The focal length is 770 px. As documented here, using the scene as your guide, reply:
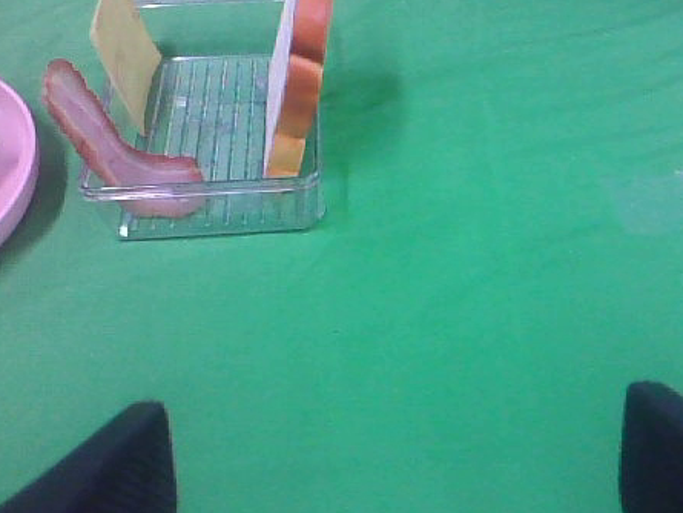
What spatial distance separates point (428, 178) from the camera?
48.2cm

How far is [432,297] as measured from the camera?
426 millimetres

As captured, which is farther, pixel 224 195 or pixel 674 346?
pixel 224 195

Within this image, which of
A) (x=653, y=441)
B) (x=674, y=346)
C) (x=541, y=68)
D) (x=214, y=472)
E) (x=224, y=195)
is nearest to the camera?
(x=653, y=441)

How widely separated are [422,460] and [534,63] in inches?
12.35

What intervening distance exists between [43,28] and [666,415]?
598 millimetres

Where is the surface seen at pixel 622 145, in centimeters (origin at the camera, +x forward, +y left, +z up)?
(49.2, -18.3, 7.3)

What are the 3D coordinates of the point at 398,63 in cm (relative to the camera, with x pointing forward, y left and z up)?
(55.6, -4.1, 14.0)

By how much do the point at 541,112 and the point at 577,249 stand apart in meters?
0.119

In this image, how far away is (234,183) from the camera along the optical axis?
441 mm

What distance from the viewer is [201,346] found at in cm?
41.5

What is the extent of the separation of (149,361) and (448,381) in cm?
15.7

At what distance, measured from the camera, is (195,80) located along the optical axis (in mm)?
555

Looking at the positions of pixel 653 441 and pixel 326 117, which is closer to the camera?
pixel 653 441

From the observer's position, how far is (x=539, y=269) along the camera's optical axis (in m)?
0.433

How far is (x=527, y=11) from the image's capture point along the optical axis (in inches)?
23.08

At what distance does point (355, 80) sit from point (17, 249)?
0.247 metres

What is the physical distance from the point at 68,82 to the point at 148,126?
3.96 inches

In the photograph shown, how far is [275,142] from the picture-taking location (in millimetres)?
447

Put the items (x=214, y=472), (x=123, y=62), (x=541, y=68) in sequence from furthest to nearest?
(x=541, y=68), (x=123, y=62), (x=214, y=472)

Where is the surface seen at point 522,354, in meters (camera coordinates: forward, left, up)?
(0.399, -0.095, -0.051)

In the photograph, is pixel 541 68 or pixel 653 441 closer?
pixel 653 441

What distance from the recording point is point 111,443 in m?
0.103
